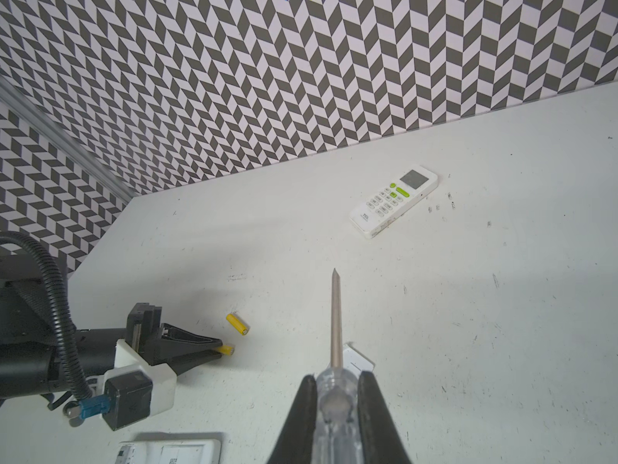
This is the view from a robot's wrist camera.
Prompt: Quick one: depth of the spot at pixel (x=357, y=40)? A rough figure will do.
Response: 43 cm

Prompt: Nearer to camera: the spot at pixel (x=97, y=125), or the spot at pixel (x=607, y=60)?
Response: the spot at pixel (x=607, y=60)

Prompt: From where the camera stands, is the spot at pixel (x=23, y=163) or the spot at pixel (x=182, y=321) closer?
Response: the spot at pixel (x=182, y=321)

